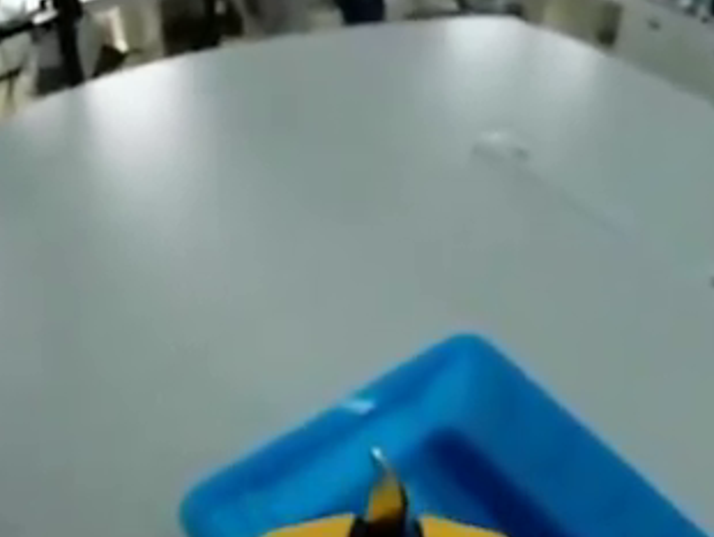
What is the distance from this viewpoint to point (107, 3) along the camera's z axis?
1518 millimetres

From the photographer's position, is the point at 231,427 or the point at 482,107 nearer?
the point at 231,427

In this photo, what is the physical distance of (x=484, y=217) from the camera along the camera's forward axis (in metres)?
0.330

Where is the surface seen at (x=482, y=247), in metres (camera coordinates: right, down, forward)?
(0.080, -0.013, 0.304)

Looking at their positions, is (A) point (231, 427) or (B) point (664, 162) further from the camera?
(B) point (664, 162)

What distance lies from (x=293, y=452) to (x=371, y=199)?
0.738ft

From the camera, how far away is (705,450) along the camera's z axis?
187 mm

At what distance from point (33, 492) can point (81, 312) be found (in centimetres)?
11.3

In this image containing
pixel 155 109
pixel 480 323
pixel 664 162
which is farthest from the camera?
pixel 155 109

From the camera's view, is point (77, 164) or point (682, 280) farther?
point (77, 164)

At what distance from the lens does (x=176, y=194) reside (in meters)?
0.343

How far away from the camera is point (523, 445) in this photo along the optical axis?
166mm

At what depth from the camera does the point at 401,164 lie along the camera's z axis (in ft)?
1.253

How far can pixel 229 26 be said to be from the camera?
1914mm

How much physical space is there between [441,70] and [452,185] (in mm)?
297

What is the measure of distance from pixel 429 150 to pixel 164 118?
26.7 centimetres

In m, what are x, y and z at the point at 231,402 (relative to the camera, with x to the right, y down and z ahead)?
(-0.058, 0.061, 0.213)

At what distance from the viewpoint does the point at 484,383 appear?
6.84 inches

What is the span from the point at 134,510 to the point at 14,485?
0.215 ft

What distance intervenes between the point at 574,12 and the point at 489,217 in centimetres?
314.1

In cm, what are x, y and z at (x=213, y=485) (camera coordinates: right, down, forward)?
(-4.3, 6.4, 13.0)

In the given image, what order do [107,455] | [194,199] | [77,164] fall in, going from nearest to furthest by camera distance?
[107,455], [194,199], [77,164]

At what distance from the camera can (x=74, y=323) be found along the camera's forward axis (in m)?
0.243
